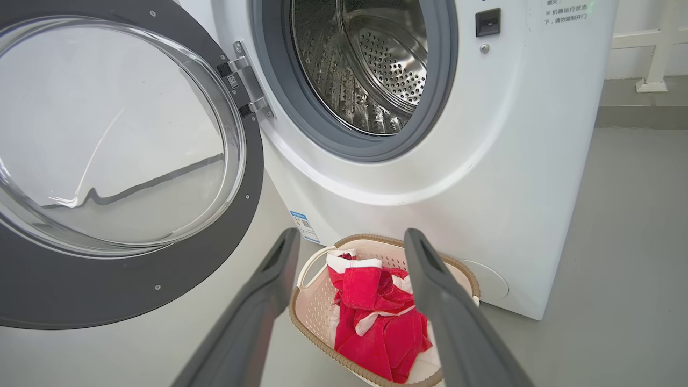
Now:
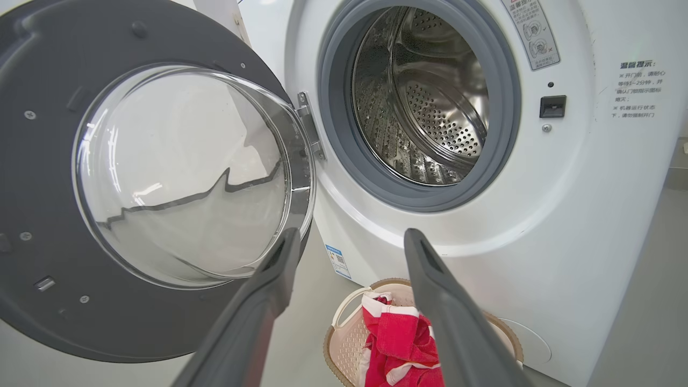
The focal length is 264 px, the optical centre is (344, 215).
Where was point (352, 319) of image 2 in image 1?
[318, 278]
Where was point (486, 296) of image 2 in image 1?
[443, 240]
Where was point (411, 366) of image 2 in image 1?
[378, 315]
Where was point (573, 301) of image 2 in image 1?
[522, 233]
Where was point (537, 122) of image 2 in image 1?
[475, 42]
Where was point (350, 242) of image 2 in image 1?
[312, 204]
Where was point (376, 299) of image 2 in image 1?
[340, 256]
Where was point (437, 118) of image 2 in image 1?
[394, 68]
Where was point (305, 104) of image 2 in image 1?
[243, 55]
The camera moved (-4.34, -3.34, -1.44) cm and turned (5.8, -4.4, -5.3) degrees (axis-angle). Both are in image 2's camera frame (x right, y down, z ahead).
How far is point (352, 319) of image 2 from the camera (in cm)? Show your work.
Match in image 1: (318, 278)
Lens distortion: small
With the camera's turn undone = (318, 278) rotated by (-5.8, 4.4, 5.3) degrees = (331, 305)
Shift in x = 331 − 352 = -21 px
Pixels from centre = 331 − 344 = -13 px
Depth = (focal length × move right − pixels from centre × move ahead) / shift = (264 × (-4.34) − (-13) × (-1.44)) / (-21) = (-1145.76 − 18.72) / (-21) = -1164.48 / (-21) = 55.5 cm
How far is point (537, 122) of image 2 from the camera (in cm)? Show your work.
Match in image 1: (475, 42)
Lens distortion: small
With the camera's turn undone = (475, 42) rotated by (-5.8, 4.4, 5.3) degrees = (507, 85)
Shift in y = 85 − 122 = -37 px
Pixels from centre = 85 − 215 = -130 px
Depth = (focal length × move down − pixels from centre × move ahead) / shift = (264 × (-3.34) − (-130) × (-1.44)) / (-37) = (-881.76 − 187.2) / (-37) = -1068.96 / (-37) = 28.9 cm
